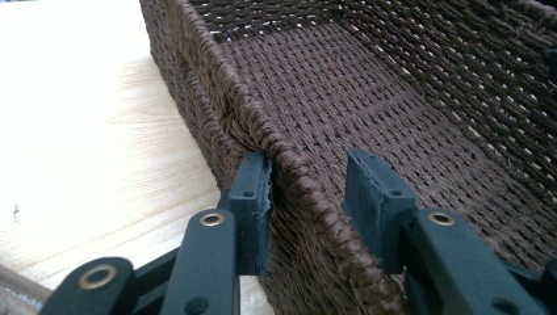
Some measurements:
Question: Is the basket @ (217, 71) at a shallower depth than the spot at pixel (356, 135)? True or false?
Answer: True

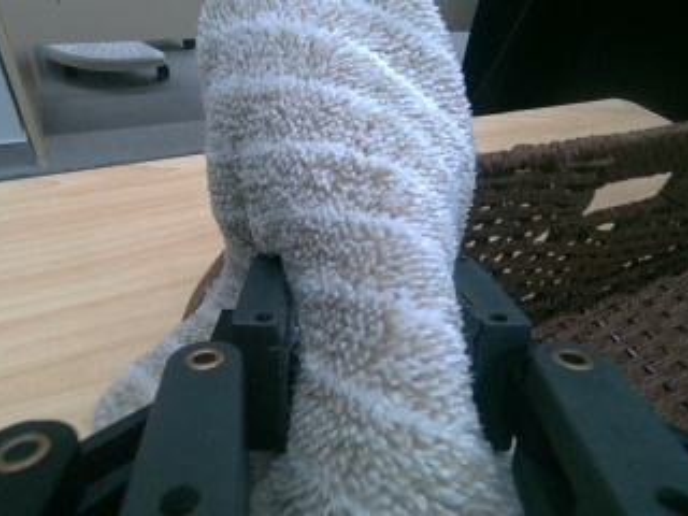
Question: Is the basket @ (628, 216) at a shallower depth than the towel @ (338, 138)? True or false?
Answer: False

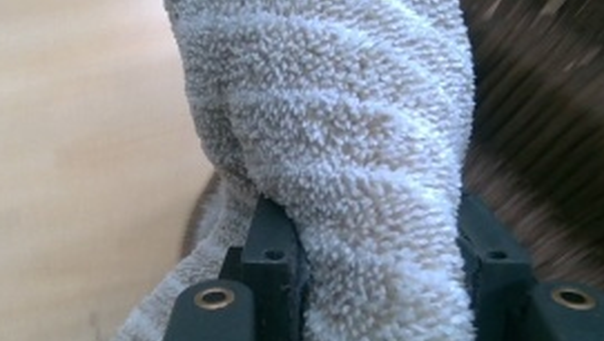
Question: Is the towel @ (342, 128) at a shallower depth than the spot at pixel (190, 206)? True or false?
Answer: True

